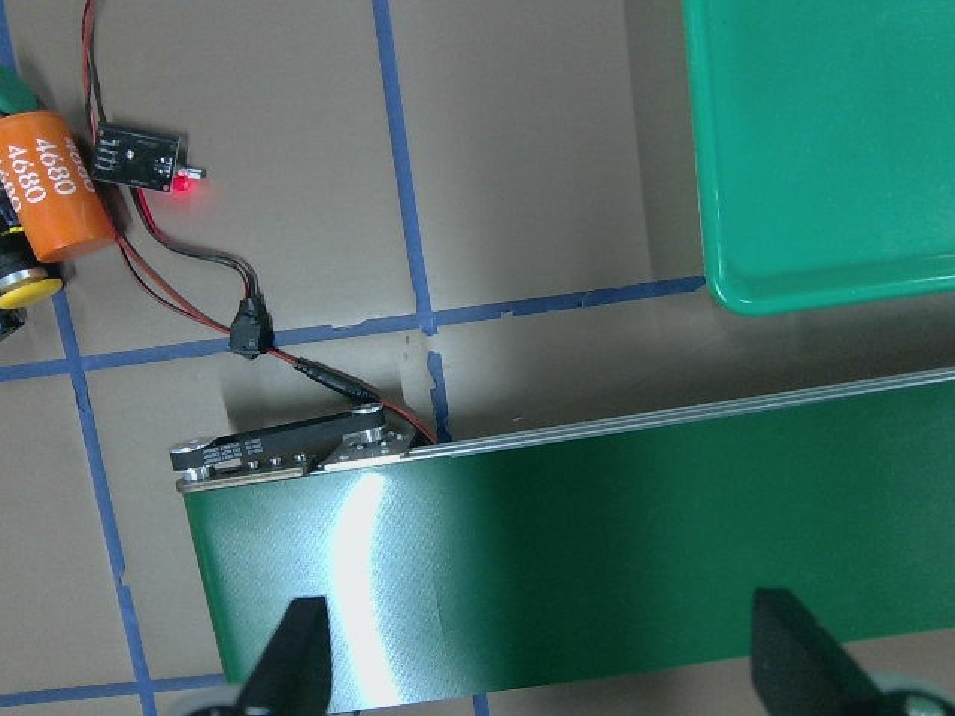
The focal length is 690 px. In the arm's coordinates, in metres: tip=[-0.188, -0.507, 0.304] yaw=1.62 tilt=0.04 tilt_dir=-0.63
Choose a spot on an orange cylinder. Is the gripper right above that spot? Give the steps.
Orange cylinder: pixel (45, 178)
Where the gripper would land: (511, 384)
Gap right in the image ≈ -0.278 m
Gap up in the image ≈ 0.135 m
Image right, in the arm's axes = (cos(yaw), sin(yaw)) = (cos(1.62), sin(1.62)) = (-0.049, 0.999)
Image up, in the arm's axes = (-sin(yaw), cos(yaw)) = (-0.999, -0.049)
Move = gap right · image right + gap up · image up = -0.278 · (-0.049, 0.999) + 0.135 · (-0.999, -0.049) = (-0.121, -0.284) m
New position = tip + move = (-0.188, -0.507) + (-0.121, -0.284) = (-0.309, -0.791) m
Length of the move = √((-0.121)² + (-0.284)²) = 0.309 m
Lined up (within 0.02 m)? 0.309 ≥ 0.02, so no
